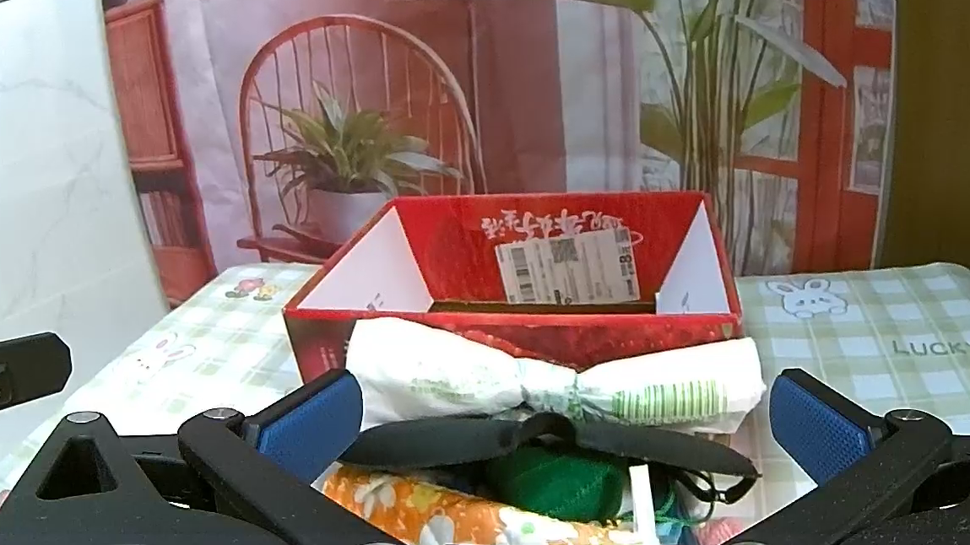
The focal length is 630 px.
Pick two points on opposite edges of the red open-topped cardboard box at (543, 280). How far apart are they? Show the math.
Real size ~ 31.4 cm
Edge pixels: (299, 291), (730, 273)
Size in the image = sqrt((730 - 299)**2 + (291 - 273)**2) = 431 px
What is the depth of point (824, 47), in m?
0.654
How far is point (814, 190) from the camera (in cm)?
71.6
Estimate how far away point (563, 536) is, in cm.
25.5
